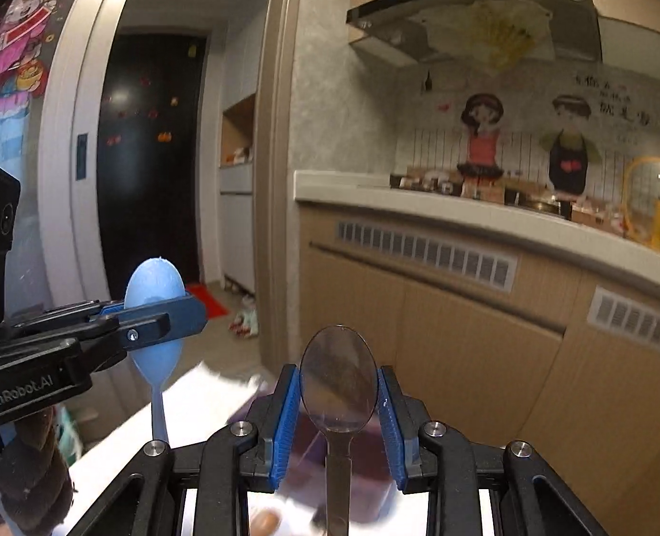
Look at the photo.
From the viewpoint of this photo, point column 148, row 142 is 72 inches away.
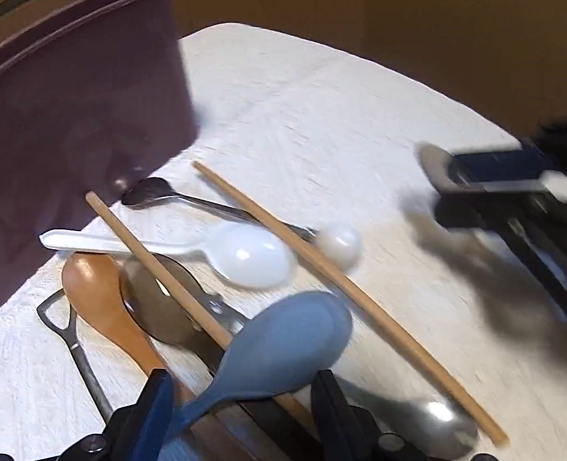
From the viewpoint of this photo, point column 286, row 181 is 7 inches away.
